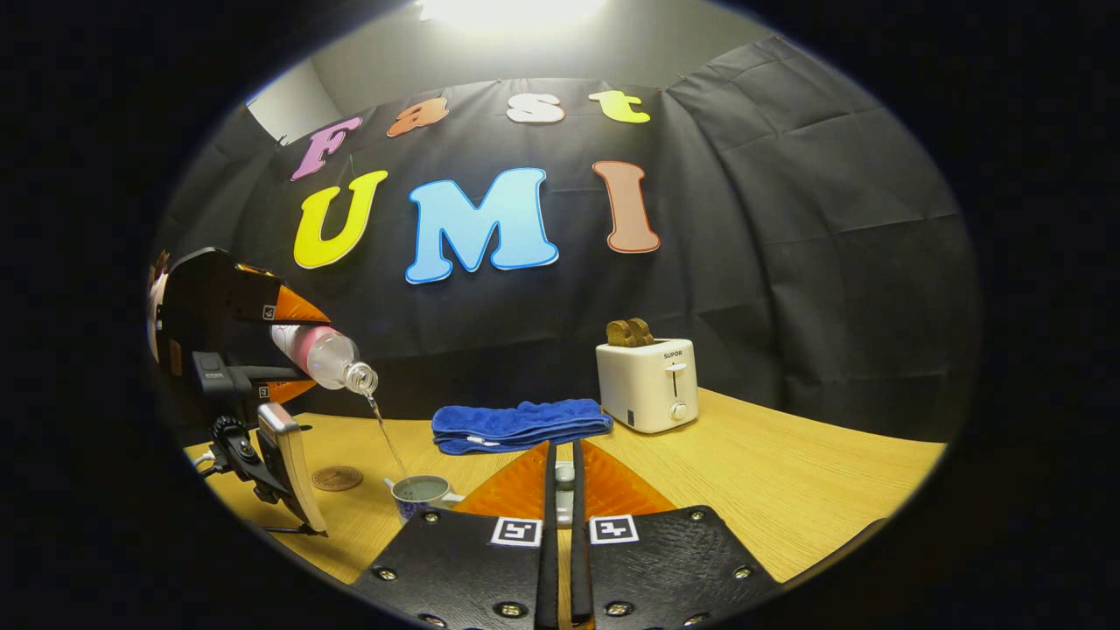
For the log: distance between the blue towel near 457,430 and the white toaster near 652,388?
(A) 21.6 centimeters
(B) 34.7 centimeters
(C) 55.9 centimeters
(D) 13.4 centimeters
(B)
